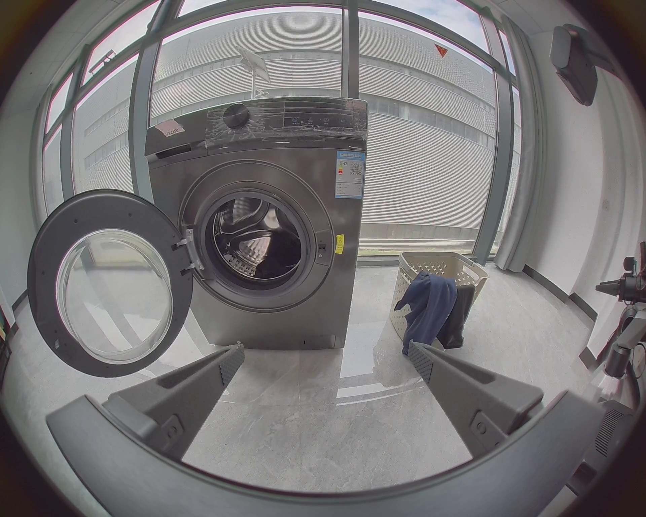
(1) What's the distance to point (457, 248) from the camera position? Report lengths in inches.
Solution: ~59.3 inches
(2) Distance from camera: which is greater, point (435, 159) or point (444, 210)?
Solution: point (444, 210)
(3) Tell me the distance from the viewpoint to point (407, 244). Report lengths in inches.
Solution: ~56.1 inches
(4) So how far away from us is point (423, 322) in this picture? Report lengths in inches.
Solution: ~21.0 inches
